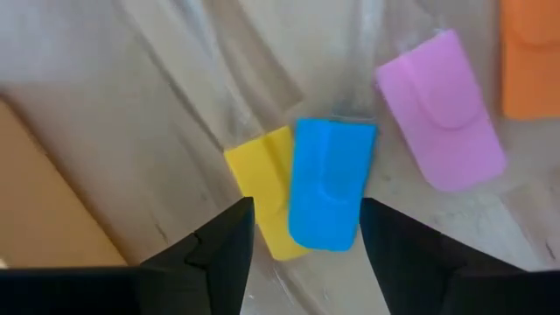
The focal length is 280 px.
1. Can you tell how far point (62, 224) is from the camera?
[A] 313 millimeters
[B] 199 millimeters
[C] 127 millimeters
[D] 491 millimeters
C
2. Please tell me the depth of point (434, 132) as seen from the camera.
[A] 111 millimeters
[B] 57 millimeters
A
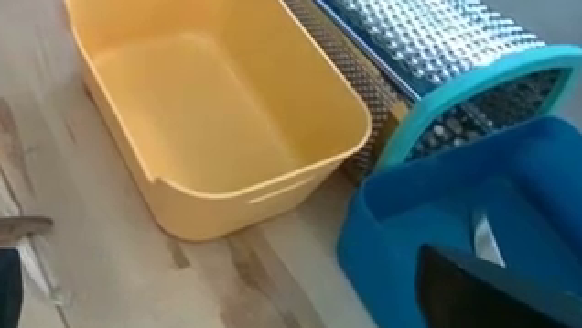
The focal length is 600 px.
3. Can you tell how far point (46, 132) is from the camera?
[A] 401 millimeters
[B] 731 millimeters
A
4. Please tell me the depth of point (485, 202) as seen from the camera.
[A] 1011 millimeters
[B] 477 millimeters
B
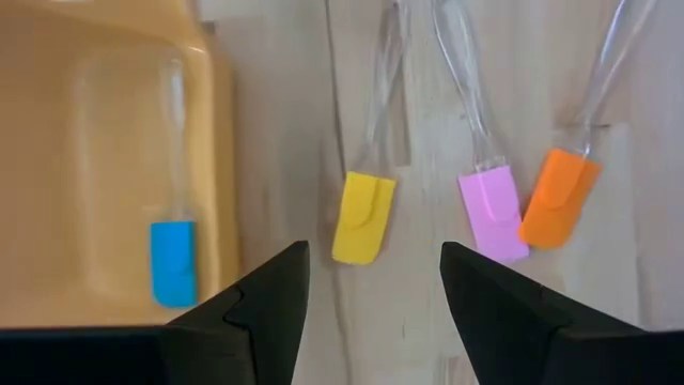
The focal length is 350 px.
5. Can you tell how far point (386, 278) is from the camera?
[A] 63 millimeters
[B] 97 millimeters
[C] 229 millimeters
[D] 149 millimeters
C
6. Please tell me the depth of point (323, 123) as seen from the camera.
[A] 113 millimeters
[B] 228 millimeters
B
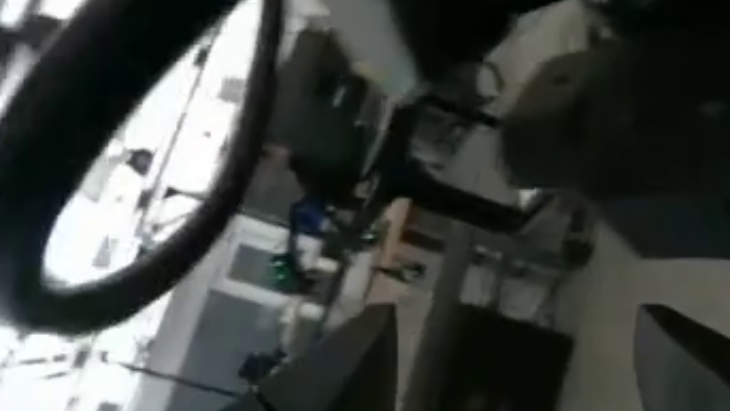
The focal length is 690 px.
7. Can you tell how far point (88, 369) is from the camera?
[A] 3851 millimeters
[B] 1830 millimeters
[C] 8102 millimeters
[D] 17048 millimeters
A
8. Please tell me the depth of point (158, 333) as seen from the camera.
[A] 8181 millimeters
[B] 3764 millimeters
B
